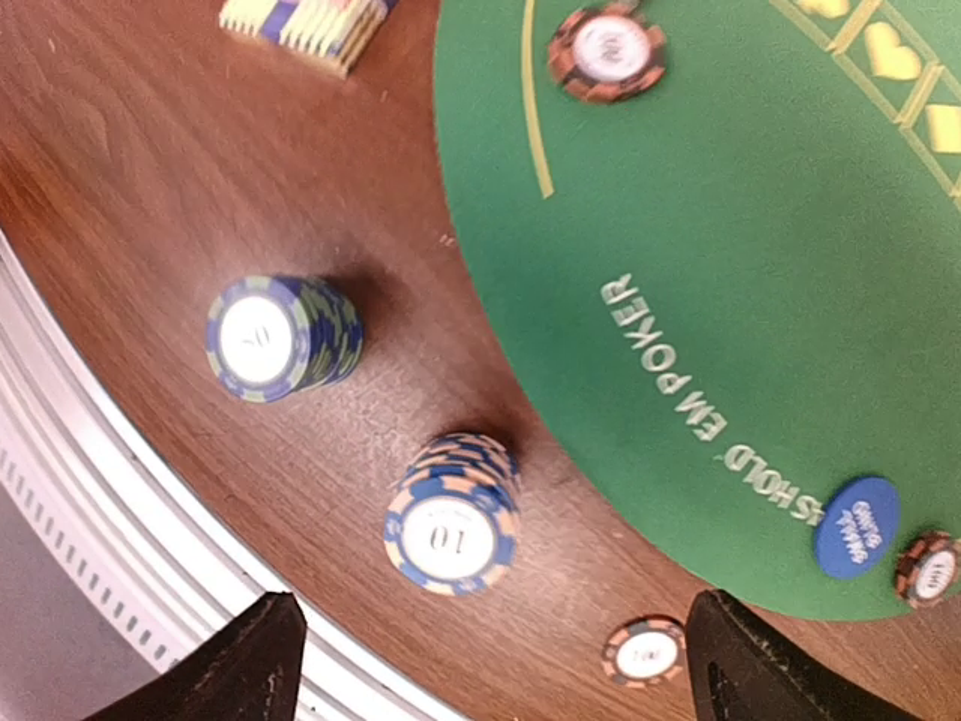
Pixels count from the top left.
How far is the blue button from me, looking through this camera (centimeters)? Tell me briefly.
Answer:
Approximately 17.5 centimetres.
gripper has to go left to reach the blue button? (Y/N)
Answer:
N
